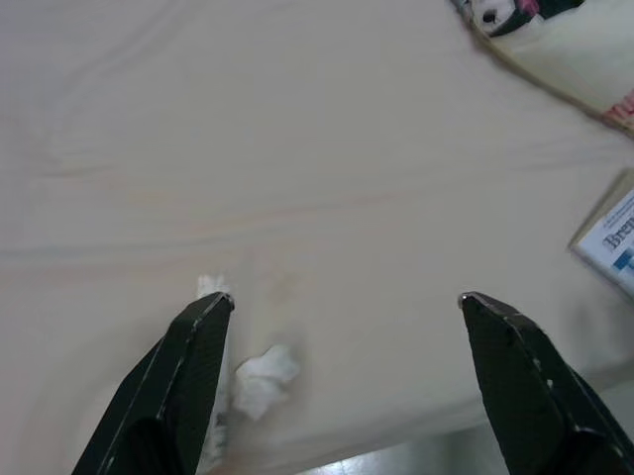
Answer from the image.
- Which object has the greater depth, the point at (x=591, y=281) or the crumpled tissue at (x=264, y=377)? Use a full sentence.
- Of the point at (x=591, y=281) and the crumpled tissue at (x=264, y=377), the more remote from the camera is the point at (x=591, y=281).
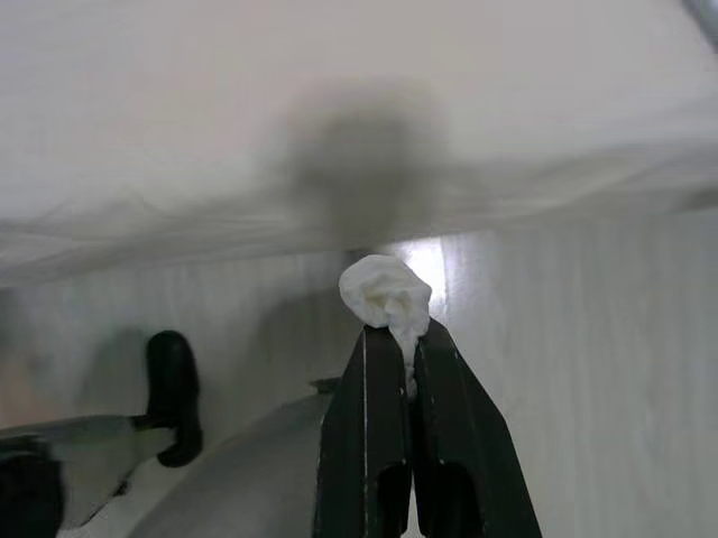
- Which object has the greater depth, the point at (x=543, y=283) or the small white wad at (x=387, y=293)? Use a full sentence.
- Of the point at (x=543, y=283) and the small white wad at (x=387, y=293), the more remote from the camera is the point at (x=543, y=283).
